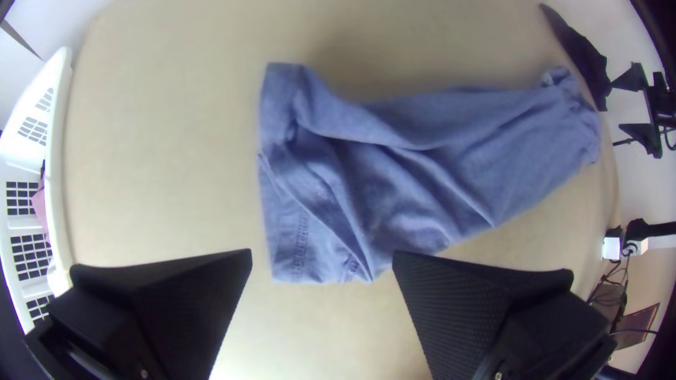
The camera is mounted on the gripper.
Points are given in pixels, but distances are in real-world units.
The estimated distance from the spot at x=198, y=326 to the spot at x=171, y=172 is 0.15 meters.
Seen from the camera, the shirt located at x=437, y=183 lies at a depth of 0.18 meters.
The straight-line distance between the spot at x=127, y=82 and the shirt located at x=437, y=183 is 0.31 meters.
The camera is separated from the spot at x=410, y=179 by 0.17 meters.
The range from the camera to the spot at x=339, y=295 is 0.18 meters.
